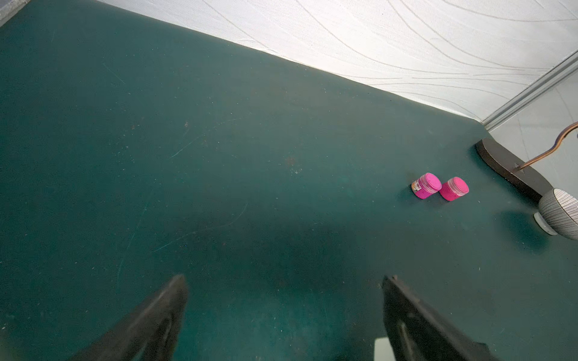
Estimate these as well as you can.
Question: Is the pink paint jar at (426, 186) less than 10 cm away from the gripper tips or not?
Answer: No.

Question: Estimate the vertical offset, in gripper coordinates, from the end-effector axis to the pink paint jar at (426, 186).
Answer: 8.6 cm down.

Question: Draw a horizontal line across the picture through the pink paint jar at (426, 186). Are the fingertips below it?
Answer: Yes.

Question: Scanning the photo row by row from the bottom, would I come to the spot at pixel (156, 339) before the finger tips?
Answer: Yes.

